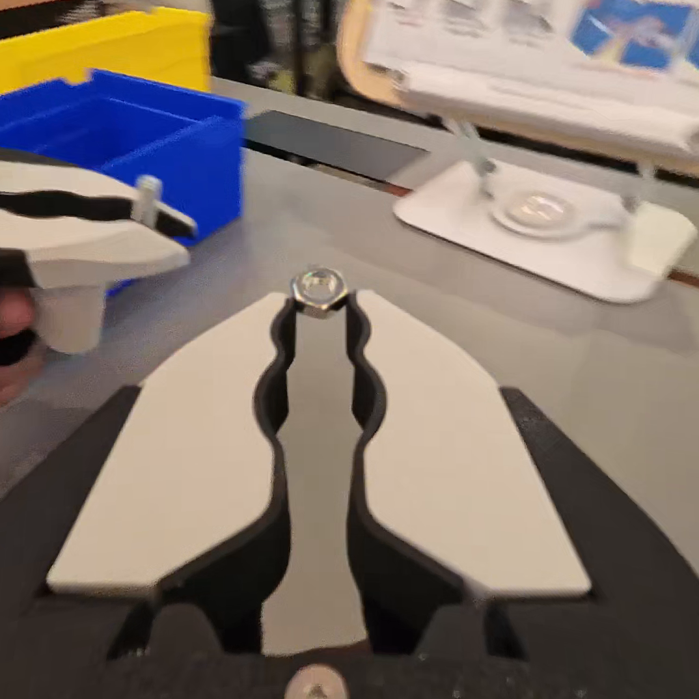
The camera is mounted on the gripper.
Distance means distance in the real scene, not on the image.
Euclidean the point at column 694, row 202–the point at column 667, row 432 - 12 inches.
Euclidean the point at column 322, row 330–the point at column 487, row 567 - 12 inches.
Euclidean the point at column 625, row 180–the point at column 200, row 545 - 23 inches.
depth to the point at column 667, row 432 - 12 inches.
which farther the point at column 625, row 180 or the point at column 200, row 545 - The point at column 625, row 180.
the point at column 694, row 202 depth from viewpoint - 20 inches.
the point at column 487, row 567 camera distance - 3 inches.
